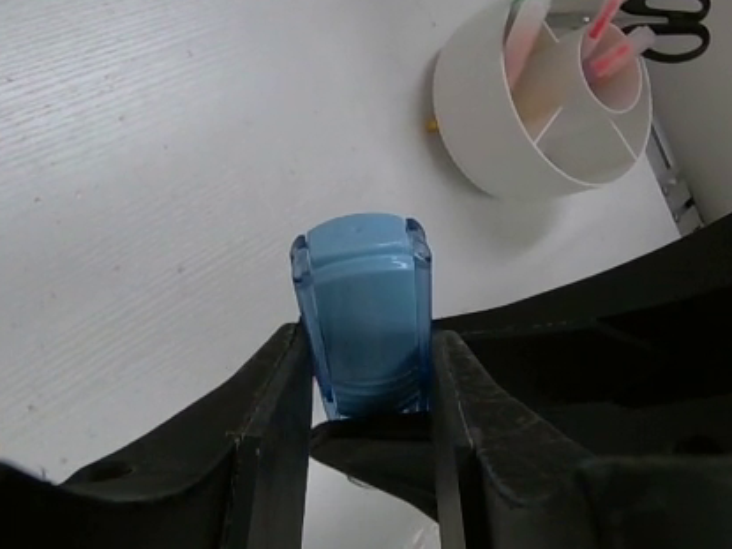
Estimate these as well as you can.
Between point <565, 454> and point <89, 408>, the one closer to the camera is point <565, 454>.
Going straight from point <325, 83> to point <89, 408> covers 249mm.
Along the optical axis, point <325, 83> is offset behind point <62, 193> by 90mm.
Point <44, 368> has a depth from the camera of 361mm.
